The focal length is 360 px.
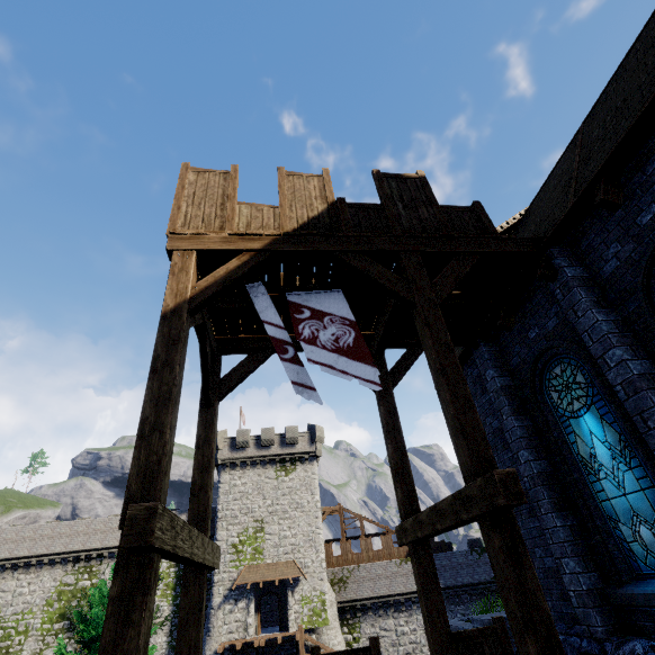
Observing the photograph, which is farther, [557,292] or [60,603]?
[60,603]

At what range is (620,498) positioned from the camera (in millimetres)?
5880

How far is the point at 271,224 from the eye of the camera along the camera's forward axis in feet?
21.5

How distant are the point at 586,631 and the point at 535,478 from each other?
7.99 ft

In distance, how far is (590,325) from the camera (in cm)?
583

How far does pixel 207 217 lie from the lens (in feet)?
21.2

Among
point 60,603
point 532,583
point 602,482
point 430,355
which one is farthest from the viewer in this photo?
point 60,603

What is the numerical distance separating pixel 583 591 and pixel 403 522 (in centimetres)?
320

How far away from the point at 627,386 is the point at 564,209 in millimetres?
3208

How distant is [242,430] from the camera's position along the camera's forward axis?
37.5 metres

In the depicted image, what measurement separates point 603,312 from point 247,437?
35800 millimetres

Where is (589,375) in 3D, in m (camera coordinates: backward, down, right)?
(-6.45, 0.87, 4.73)

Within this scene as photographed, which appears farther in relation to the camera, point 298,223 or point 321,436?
point 321,436

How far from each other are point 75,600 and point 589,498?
41.9m

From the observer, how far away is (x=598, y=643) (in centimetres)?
589

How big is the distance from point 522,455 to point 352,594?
33.0m

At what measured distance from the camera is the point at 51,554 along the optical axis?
107 ft

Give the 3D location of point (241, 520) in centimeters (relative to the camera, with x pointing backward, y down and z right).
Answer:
(-3346, 1808, -807)

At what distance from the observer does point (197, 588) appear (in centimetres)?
558

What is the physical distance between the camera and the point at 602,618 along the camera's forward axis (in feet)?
19.1

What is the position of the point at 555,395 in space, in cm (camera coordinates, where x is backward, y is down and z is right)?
(-724, 138, 462)

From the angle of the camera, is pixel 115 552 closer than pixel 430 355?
No

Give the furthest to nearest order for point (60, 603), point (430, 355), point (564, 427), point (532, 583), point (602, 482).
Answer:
point (60, 603), point (564, 427), point (602, 482), point (430, 355), point (532, 583)
